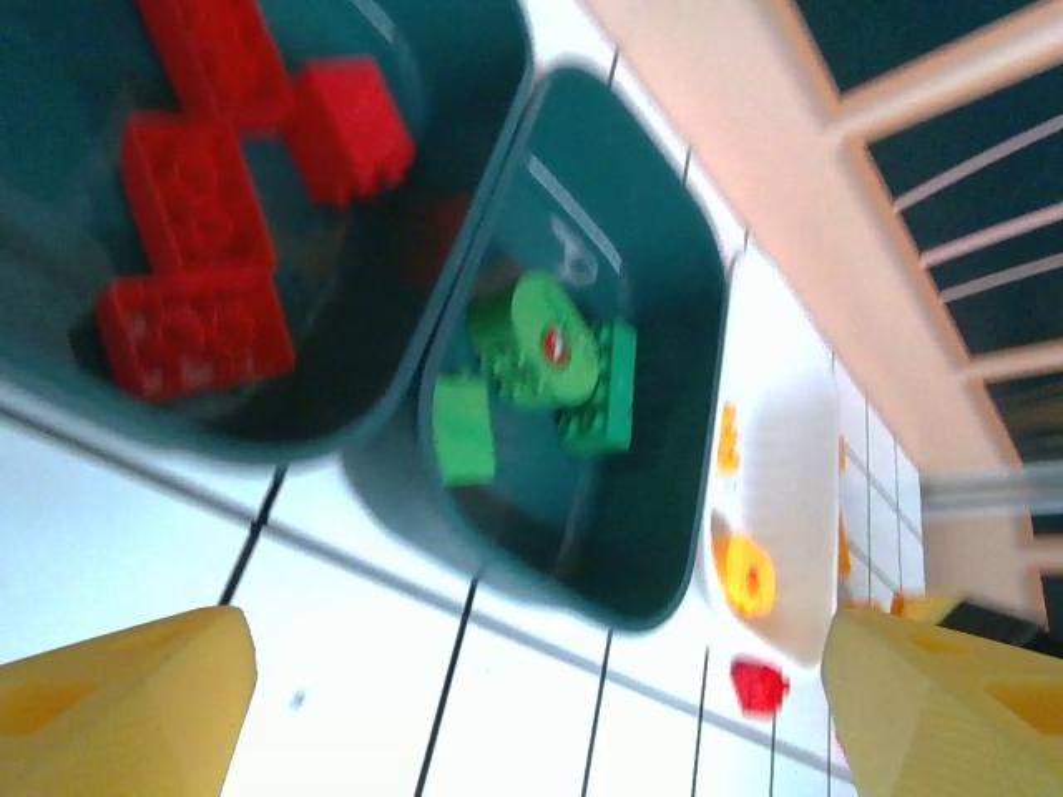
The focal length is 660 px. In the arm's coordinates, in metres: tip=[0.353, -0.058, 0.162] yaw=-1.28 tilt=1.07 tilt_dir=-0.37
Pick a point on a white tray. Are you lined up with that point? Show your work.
White tray: pixel (794, 449)
Going straight down, the gripper lands at: (148, 621)
Error right in the image ~ 0.397 m
Error up in the image ~ 0.114 m
Image right, in the arm's axes = (cos(yaw), sin(yaw)) = (cos(-1.28), sin(-1.28)) = (0.287, -0.958)
Image up, in the arm's axes = (-sin(yaw), cos(yaw)) = (0.958, 0.287)
Move = error right * image right + error up * image up = 0.397 * (0.287, -0.958) + 0.114 * (0.958, 0.287) = (0.223, -0.348) m
Target = tip + move = (0.353, -0.058) + (0.223, -0.348) = (0.576, -0.406) m
Length of the move = sqrt(0.223**2 + (-0.348)**2) = 0.413 m
Lined up (within 0.02 m)? 0.413 >= 0.02, so no
